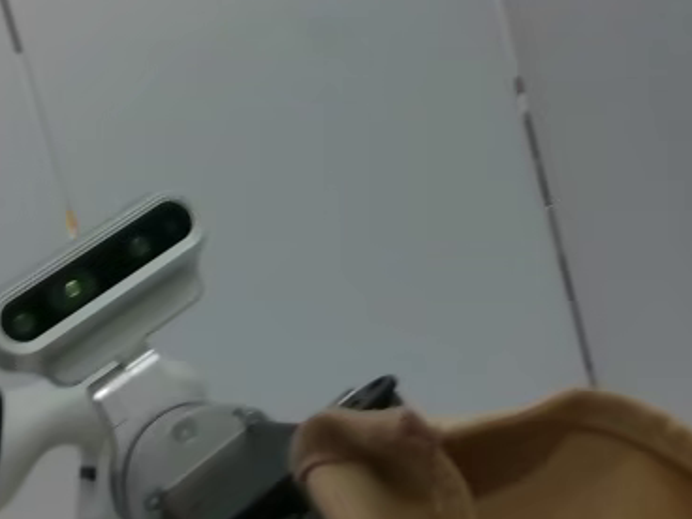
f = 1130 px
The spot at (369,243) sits 37.0 inches from the camera.
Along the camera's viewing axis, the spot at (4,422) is 19.3 inches out.
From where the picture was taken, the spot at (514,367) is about 38.9 inches away.
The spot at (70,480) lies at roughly 34.5 inches from the camera.
